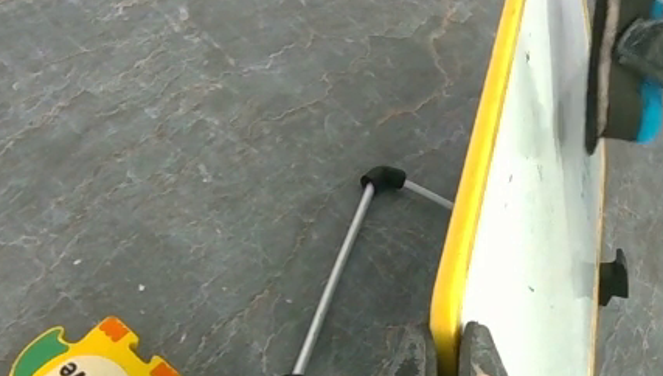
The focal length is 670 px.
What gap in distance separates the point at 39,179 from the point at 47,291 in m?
0.05

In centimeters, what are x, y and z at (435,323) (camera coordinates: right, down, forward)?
(2.1, 2.8, 13.4)

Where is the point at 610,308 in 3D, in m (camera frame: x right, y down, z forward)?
(0.173, 0.074, 0.391)

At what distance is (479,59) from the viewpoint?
0.47 m

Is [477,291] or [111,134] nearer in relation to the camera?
[477,291]

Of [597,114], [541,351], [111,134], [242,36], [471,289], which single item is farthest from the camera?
[242,36]

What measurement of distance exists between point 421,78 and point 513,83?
25.0 cm

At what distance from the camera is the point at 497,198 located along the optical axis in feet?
0.56

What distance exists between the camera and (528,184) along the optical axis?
207 millimetres

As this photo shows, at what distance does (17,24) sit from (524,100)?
24.9 centimetres

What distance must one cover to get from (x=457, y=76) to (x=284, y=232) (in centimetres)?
18.8

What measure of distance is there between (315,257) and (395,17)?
0.20 m

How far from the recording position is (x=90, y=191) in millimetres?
311

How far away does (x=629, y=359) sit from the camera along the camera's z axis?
373mm

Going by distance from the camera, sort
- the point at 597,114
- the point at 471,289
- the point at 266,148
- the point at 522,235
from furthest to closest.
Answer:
the point at 266,148
the point at 597,114
the point at 522,235
the point at 471,289

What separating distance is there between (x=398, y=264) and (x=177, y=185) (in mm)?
113

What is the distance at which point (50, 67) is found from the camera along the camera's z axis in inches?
13.38

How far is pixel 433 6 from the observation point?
487mm

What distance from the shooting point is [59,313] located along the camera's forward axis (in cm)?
27.8

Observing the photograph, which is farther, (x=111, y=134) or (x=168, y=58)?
(x=168, y=58)

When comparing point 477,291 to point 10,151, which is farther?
point 10,151

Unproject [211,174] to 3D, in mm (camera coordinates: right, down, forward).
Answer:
(-55, -5, 338)

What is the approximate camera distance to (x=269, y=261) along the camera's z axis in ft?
1.06
